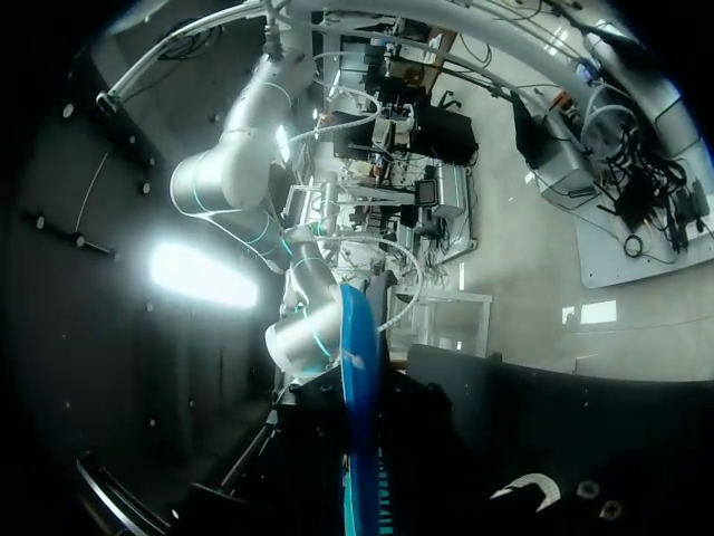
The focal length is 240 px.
Depth-wise, which is further back, the spot at [305, 125] or the spot at [305, 340]?
the spot at [305, 125]
How much distance separates the camera from the spot at [219, 366]? [m] No need to be exact.
2.6 m
Is the spot at [504, 222] less than 0.6 m from the camera? Yes or no?
no
Say which is nearer to the lens: the spot at [490, 447] or the spot at [206, 182].
the spot at [490, 447]
Need depth of the spot at [372, 185] from the camera. [m] No need to be exact.
1.8 m
